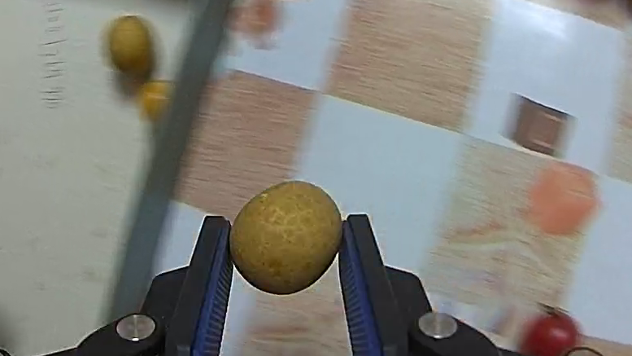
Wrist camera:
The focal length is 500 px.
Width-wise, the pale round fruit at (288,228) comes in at 28 mm.
